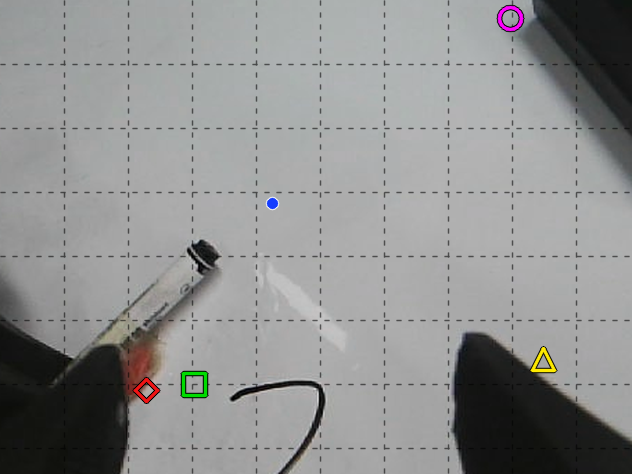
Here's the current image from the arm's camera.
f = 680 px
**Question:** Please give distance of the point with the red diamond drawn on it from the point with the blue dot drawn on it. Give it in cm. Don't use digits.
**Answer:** eleven centimetres

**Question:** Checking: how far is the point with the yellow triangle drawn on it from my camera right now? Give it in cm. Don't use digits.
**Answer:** twenty-six centimetres

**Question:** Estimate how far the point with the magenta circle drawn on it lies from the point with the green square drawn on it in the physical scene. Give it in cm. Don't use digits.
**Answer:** twenty-three centimetres

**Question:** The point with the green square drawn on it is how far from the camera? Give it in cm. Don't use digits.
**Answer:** thirty-two centimetres

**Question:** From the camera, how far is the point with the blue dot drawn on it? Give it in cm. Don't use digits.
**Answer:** thirty-four centimetres

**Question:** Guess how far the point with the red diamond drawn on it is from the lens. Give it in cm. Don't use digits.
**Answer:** thirty-three centimetres

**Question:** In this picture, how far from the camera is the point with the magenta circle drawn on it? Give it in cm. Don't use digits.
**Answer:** thirty-two centimetres

